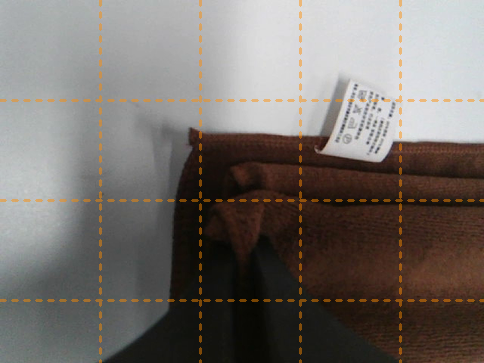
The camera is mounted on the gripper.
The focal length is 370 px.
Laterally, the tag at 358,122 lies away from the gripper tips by forty-four millimetres right.
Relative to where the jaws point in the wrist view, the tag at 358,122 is thirty-nine millimetres up.
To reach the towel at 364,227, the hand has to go right.
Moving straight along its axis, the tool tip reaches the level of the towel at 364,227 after eleven millimetres.
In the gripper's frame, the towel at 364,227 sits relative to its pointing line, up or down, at seven millimetres up.
